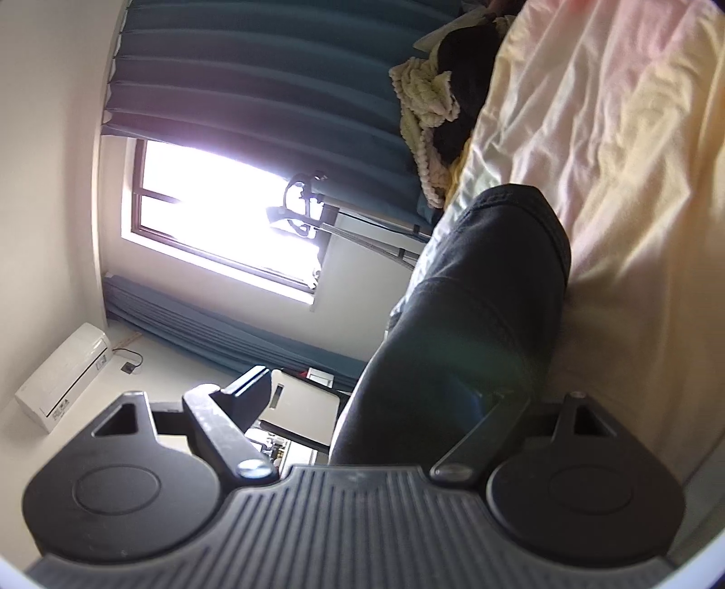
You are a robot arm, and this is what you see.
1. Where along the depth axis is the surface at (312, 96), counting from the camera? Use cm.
Depth: 136.1 cm.
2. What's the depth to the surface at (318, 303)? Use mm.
Around 1982 mm.
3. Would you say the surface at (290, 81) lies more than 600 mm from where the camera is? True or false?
true
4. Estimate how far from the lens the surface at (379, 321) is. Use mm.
Roughly 1987 mm.
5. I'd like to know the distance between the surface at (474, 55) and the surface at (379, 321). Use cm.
I get 149.3 cm.
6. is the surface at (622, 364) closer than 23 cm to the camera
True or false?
true
